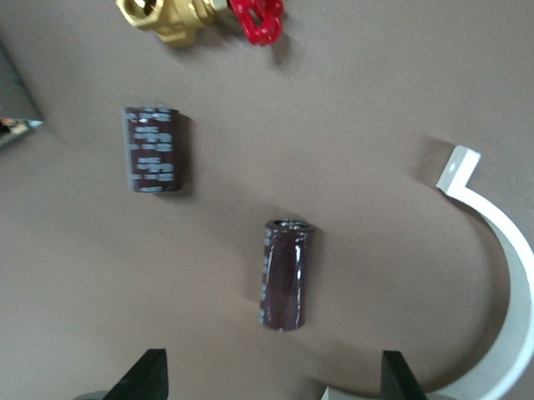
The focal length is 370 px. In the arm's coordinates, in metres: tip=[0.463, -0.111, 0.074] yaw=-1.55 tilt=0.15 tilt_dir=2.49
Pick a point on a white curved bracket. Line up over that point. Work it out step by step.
White curved bracket: pixel (511, 314)
Where the gripper would land: (288, 319)
Gap right in the image ≈ 0.135 m
Gap up in the image ≈ -0.004 m
Image right, in the arm's axes = (cos(yaw), sin(yaw)) = (cos(-1.55), sin(-1.55)) = (0.021, -1.000)
Image up, in the arm's axes = (-sin(yaw), cos(yaw)) = (1.000, 0.021)
Move = gap right · image right + gap up · image up = 0.135 · (0.021, -1.000) + (-0.004) · (1.000, 0.021) = (-0.001, -0.135) m
Goal = tip + move = (0.463, -0.111) + (-0.001, -0.135) = (0.462, -0.246) m
Length of the move = √((-0.001)² + (-0.135)²) = 0.135 m
Lined up before the move (within 0.02 m)? 0.135 ≥ 0.02, so no
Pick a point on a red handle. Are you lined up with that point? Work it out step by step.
Red handle: pixel (262, 26)
Where the gripper would land: (288, 319)
Gap right in the image ≈ -0.008 m
Gap up in the image ≈ 0.155 m
Image right, in the arm's axes = (cos(yaw), sin(yaw)) = (cos(-1.55), sin(-1.55)) = (0.021, -1.000)
Image up, in the arm's axes = (-sin(yaw), cos(yaw)) = (1.000, 0.021)
Move = gap right · image right + gap up · image up = -0.008 · (0.021, -1.000) + 0.155 · (1.000, 0.021) = (0.155, 0.011) m
Goal = tip + move = (0.463, -0.111) + (0.155, 0.011) = (0.618, -0.100) m
Length of the move = √(0.155² + 0.011²) = 0.155 m
Lined up (within 0.02 m)? 0.155 ≥ 0.02, so no
